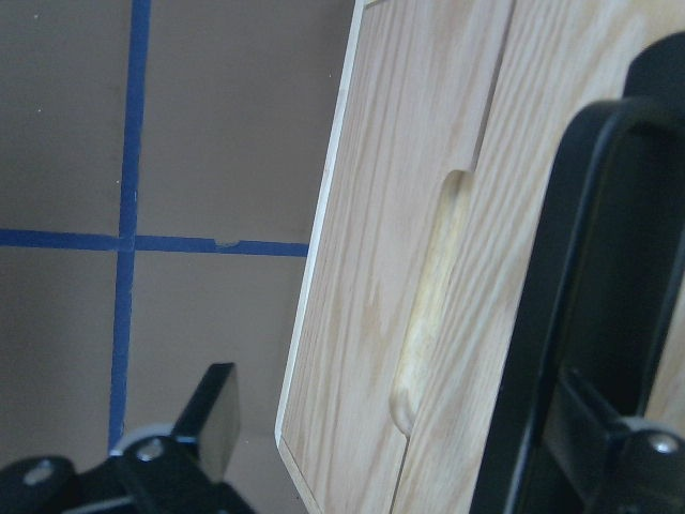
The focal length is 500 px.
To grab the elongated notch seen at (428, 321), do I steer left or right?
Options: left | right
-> right
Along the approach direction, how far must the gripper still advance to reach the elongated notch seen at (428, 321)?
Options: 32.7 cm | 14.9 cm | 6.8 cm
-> 6.8 cm
